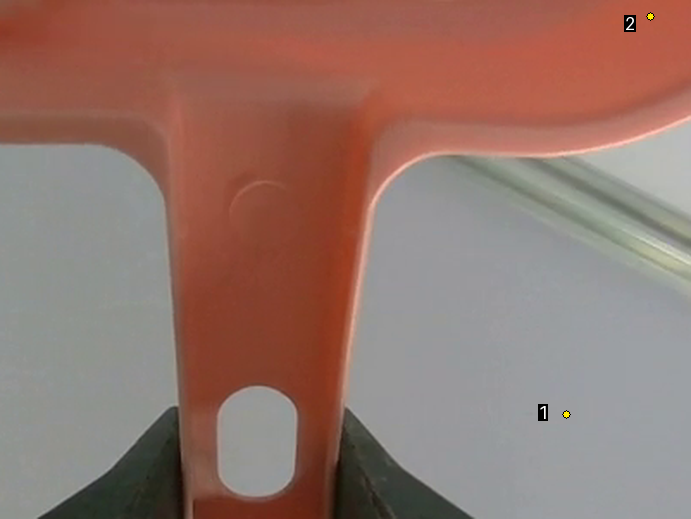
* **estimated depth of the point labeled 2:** 96 mm
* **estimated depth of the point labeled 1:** 484 mm
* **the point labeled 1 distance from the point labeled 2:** 421 mm
